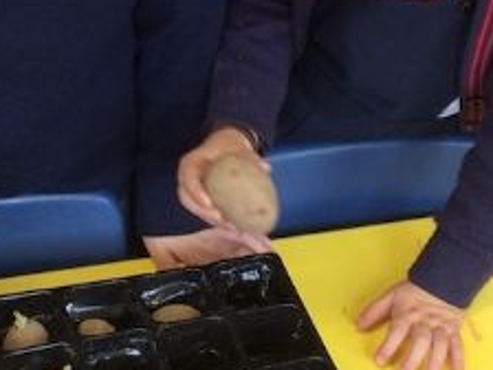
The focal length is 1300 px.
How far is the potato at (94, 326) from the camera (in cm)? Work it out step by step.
Endpoints: (77, 329), (115, 327)
True size: about 2.7 cm
Apparent size = sqrt((115 - 77)^2 + (329 - 327)^2) = 38 px
Depth = focal length * true size / apparent size = 1300 * 2.7 / 38 = 92.4 cm
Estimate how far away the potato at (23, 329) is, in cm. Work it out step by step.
Endpoints: (4, 337), (48, 337)
True size: about 3.1 cm
Apparent size = 48 - 4 = 44 px
Depth = focal length * true size / apparent size = 1300 * 3.1 / 44 = 91.6 cm
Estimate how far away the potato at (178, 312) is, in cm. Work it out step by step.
Endpoints: (151, 316), (198, 310)
True size: about 3.4 cm
Apparent size = sqrt((198 - 151)^2 + (316 - 310)^2) = 47 px
Depth = focal length * true size / apparent size = 1300 * 3.4 / 47 = 94.0 cm
